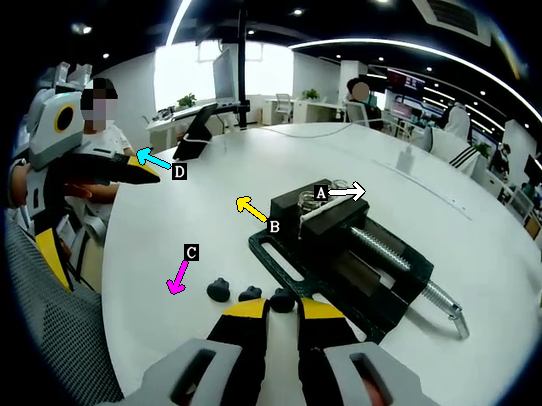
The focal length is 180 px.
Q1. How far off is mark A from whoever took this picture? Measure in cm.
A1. 27.4 cm

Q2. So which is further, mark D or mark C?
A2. Mark D

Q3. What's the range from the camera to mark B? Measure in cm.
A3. 24.2 cm

